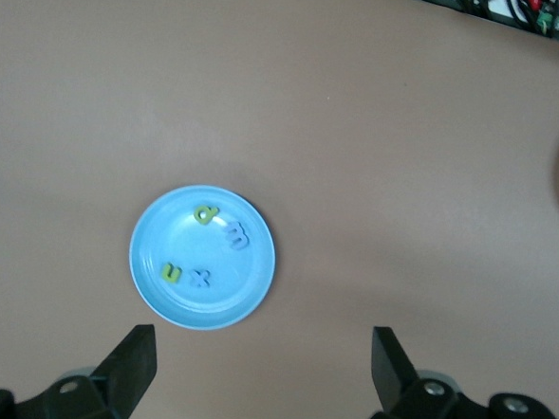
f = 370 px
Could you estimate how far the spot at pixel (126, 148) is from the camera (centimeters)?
52.5 centimeters
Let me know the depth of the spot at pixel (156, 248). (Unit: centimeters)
52.4 centimeters
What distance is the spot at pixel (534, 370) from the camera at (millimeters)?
531 millimeters
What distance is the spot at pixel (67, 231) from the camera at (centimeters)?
53.3 centimeters
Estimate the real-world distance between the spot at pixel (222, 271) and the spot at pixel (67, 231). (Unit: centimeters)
23.1 centimeters
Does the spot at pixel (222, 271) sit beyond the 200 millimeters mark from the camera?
yes
